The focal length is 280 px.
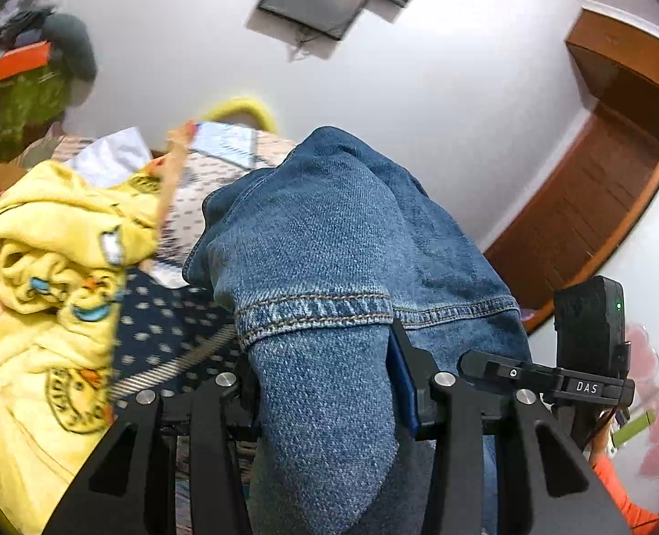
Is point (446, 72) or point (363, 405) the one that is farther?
point (446, 72)

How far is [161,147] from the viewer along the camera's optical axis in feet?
3.652

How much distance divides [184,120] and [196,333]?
1193 mm

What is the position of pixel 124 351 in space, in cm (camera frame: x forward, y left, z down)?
(22.3, 21.4, 9.0)

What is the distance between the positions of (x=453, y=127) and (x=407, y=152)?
0.323m

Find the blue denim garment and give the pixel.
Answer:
(336,245)

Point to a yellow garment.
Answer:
[50,308]

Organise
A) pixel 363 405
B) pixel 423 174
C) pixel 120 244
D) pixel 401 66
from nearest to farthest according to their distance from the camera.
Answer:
pixel 363 405 → pixel 120 244 → pixel 401 66 → pixel 423 174

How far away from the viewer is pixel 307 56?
96.4 centimetres

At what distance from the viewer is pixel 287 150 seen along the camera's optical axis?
60.4 cm

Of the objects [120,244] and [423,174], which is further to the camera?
[423,174]

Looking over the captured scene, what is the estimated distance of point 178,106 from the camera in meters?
0.989

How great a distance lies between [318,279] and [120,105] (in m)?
1.473

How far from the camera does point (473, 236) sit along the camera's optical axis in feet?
7.001

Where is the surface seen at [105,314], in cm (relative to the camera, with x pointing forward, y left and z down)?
(22.5, 24.2, 5.3)

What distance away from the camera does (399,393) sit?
8.0 centimetres

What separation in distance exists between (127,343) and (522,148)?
2.254m

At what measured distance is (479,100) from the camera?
1222 millimetres

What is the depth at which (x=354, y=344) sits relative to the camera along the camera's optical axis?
0.081 m
